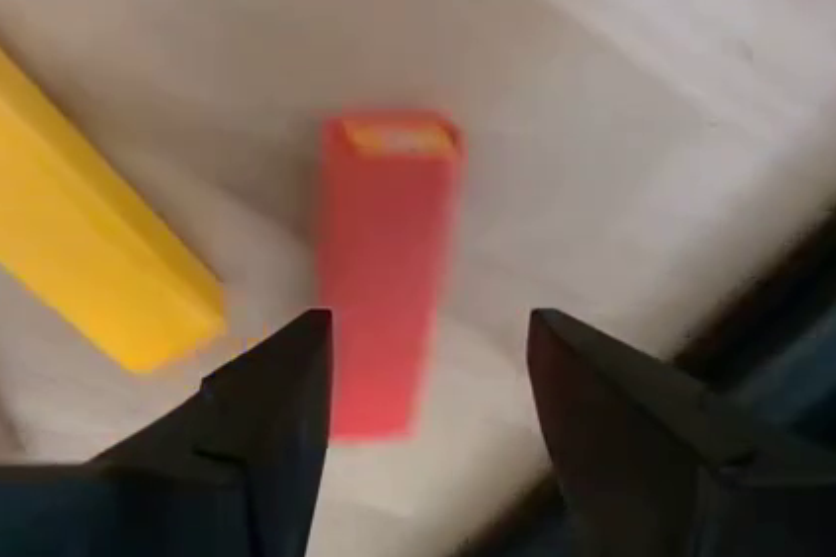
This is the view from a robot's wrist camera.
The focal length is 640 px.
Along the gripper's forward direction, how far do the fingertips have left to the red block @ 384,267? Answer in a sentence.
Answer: The fingertips would draw even with the red block @ 384,267 after a forward move of 0.6 inches.
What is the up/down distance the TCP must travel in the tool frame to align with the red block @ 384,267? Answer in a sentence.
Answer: Looking through the wrist camera, the vertical separation between the gripper's forward line and the red block @ 384,267 is 0.2 inches up.
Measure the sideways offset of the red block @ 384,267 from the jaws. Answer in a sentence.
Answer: The lateral shift required before the jaws line up with the red block @ 384,267 is 0.4 inches left.
